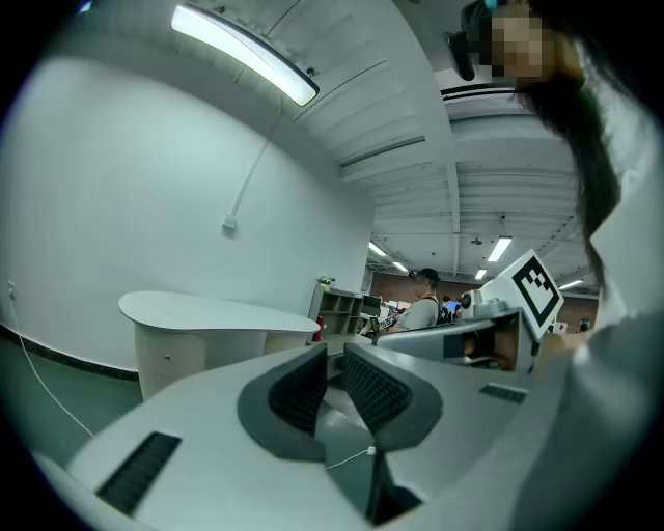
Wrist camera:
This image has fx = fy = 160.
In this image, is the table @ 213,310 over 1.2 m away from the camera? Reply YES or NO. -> NO
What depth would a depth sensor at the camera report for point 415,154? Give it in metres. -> approximately 1.35 m
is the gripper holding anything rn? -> No, the gripper's jaws look empty.
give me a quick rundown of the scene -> Wide fisheye view of an office or workshop-like room with white walls, a white beamed ceiling and long ceiling lights. There's a curved white desk by the left wall, and a person in a dark cap further back near some shelves. Someone with long dark hair and a blurred face is close to the camera at upper right, and a black and white square marker sits on the right.
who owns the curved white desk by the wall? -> Can't tell from the photo.
